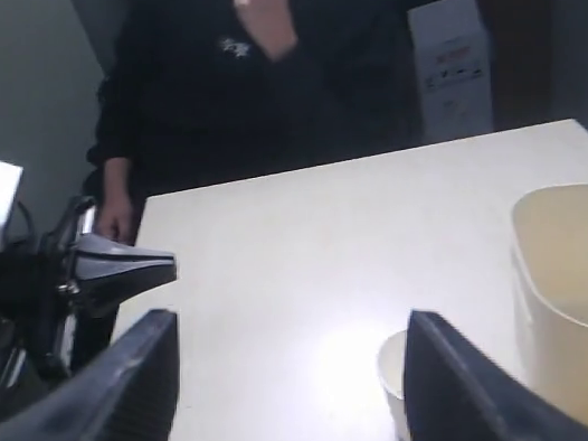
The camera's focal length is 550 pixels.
[request] Lateral shift needed to align the end effector with the white paper cup at 391,356 in cm? Round it. Digits only. Count right as positive.
[reply] 9
[request] What's the depth to the white paper cup at 391,356 in cm? Round it. Digits only.
[reply] 49
